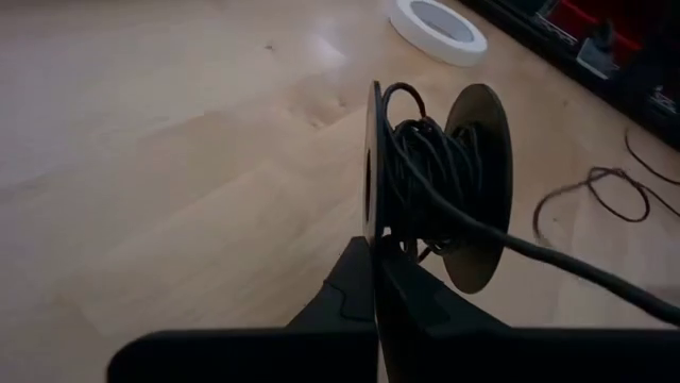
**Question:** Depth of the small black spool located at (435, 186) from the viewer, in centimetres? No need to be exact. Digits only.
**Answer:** 11

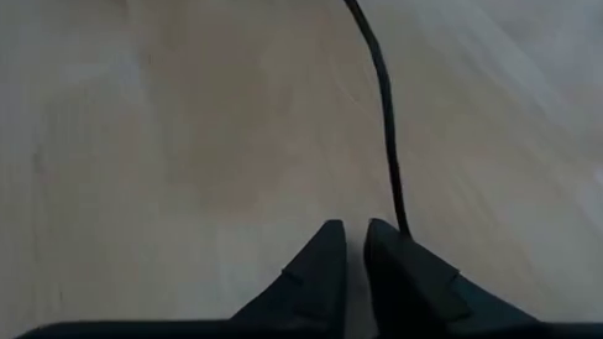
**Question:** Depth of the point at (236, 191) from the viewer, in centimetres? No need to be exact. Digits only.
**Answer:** 11

